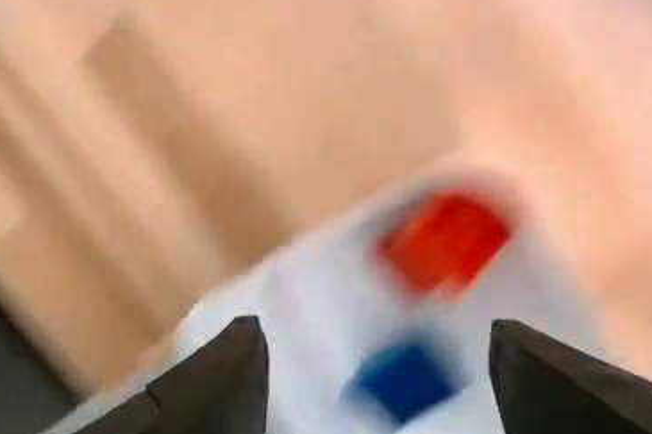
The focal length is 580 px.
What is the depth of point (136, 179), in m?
0.302
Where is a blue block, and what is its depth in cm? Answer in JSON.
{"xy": [404, 379], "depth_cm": 27.2}
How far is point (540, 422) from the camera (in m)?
0.087
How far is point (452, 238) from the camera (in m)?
0.234
